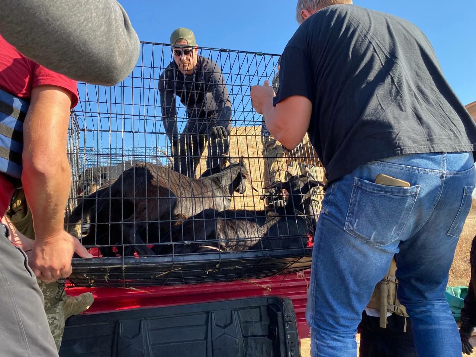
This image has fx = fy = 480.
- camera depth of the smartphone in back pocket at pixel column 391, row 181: 46 inches
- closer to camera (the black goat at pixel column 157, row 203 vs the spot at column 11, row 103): the spot at column 11, row 103
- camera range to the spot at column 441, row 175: 47 inches
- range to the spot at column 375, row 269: 47 inches
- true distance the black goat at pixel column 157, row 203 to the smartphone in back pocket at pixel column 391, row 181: 57 inches
